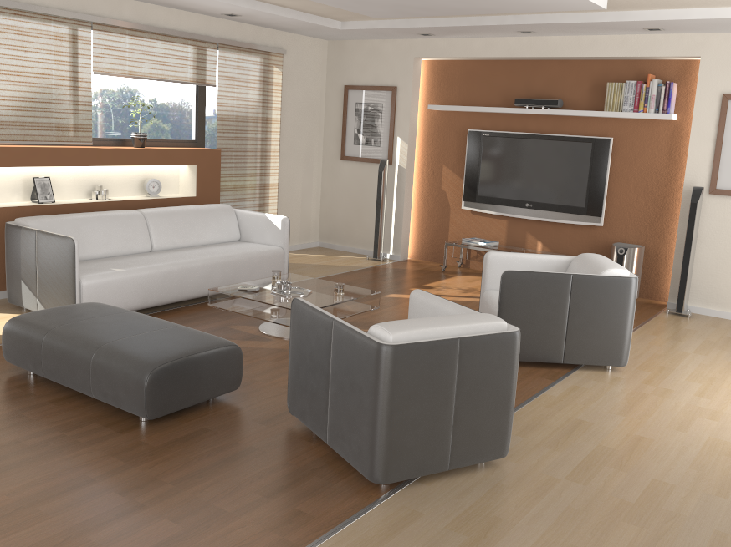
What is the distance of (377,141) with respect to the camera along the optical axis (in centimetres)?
863

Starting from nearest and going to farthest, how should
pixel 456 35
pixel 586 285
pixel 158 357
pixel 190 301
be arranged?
pixel 158 357 → pixel 586 285 → pixel 190 301 → pixel 456 35

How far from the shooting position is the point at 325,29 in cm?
786

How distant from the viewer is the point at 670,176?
706 centimetres

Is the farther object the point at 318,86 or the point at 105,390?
the point at 318,86

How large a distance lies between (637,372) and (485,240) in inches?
127

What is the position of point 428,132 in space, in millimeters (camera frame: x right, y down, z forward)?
(728, -1630, 8518)

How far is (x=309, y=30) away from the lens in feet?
26.3

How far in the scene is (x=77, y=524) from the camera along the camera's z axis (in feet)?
9.16

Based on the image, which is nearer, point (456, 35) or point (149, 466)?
point (149, 466)

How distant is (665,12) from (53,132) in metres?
5.10

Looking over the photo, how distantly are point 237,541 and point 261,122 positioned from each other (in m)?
6.06

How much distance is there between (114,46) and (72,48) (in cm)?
41

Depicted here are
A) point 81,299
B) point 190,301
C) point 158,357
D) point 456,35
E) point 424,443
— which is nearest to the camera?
point 424,443

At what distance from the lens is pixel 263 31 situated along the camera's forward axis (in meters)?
7.97

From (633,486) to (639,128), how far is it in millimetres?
4730

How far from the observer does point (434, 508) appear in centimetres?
306

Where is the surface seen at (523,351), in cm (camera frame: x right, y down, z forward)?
(104, 51, 490)

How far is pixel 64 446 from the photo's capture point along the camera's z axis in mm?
3420

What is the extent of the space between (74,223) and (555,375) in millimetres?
3760

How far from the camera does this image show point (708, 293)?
22.2 ft

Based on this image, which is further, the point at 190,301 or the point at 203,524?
the point at 190,301

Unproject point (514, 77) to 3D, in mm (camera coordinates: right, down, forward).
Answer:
(1586, -2088, 7831)
